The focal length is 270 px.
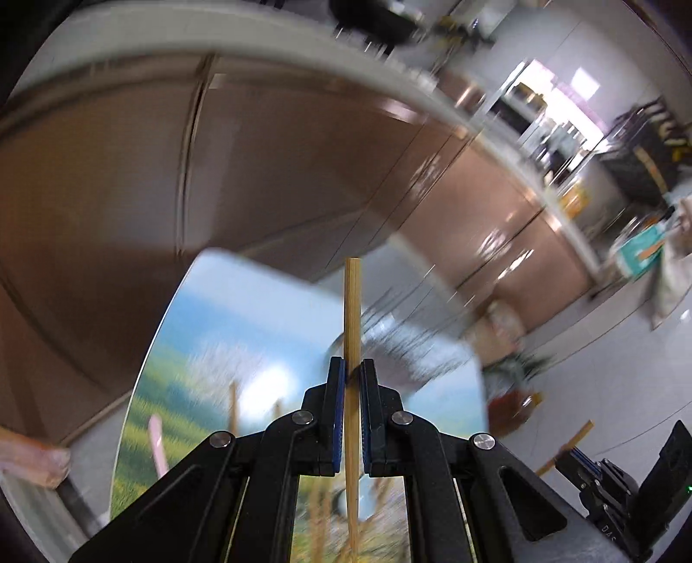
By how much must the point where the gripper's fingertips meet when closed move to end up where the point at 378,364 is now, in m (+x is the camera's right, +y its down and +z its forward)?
(0.035, 0.053, 0.199)

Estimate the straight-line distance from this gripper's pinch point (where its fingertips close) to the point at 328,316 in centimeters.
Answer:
29.9

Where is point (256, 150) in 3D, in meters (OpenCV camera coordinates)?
(-0.127, -0.193, 0.305)

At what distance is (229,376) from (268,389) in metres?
0.053

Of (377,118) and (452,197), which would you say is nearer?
(377,118)

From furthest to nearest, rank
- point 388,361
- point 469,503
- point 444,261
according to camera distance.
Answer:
point 444,261
point 388,361
point 469,503

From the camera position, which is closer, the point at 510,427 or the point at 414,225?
the point at 510,427

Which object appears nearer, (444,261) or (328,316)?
(328,316)

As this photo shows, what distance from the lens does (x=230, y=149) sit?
10.59 inches

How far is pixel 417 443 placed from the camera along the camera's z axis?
6.5 cm

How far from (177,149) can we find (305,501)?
1.405 ft

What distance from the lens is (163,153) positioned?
198 mm

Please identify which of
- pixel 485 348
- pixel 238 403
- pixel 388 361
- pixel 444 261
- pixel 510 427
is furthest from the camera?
pixel 444 261

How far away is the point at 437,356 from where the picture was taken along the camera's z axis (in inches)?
19.49

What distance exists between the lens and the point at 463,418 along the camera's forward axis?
436 mm

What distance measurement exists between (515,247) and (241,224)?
1.162 m

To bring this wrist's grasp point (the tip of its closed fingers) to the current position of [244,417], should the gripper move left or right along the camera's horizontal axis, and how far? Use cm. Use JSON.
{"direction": "left", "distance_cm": 12.9}

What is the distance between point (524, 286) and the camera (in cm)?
110.8

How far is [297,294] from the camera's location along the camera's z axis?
0.422 m

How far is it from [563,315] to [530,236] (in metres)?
0.415

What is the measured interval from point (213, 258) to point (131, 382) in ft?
1.453

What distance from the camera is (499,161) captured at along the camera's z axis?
0.938 metres

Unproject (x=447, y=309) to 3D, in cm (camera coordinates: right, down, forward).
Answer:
(53.5, 8.3, 140.5)

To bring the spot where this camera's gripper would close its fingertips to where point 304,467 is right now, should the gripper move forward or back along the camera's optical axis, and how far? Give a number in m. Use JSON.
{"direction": "back", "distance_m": 0.067}

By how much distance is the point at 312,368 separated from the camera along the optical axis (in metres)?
0.364

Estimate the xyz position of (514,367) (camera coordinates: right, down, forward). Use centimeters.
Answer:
(75.9, 33.5, 103.8)

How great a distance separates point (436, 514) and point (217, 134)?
1.132 ft
